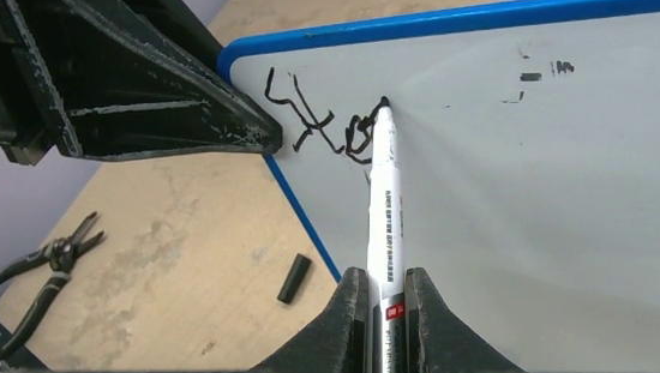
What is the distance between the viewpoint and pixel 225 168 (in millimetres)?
560

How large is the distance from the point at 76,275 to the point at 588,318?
1.775ft

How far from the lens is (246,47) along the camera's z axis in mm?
205

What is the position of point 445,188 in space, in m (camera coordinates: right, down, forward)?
(0.045, 0.001, 0.200)

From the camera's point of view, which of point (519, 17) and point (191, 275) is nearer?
point (519, 17)

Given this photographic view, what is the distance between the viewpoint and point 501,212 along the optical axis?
19.4 centimetres

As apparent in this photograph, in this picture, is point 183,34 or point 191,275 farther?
point 191,275

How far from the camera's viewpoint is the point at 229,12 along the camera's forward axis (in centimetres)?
76.7

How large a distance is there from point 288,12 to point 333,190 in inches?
19.66

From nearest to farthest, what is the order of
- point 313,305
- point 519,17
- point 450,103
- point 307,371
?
point 307,371 < point 519,17 < point 450,103 < point 313,305

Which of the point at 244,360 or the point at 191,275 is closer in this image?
the point at 244,360

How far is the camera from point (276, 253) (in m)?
0.452

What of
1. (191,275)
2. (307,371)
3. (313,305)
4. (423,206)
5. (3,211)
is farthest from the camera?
(3,211)

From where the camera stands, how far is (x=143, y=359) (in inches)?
18.24

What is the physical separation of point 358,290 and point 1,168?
65.8 cm

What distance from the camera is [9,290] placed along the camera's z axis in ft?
2.107

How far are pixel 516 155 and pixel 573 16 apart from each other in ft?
0.169

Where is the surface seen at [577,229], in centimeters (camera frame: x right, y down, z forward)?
(9.1, 1.6, 18.1)

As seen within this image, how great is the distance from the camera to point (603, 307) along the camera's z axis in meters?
0.201

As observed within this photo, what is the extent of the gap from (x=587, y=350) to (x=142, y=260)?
1.452 ft

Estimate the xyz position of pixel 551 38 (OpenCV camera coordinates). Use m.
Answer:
(0.062, -0.041, 0.142)

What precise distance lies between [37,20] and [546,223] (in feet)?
0.633

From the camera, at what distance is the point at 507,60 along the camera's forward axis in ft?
0.500
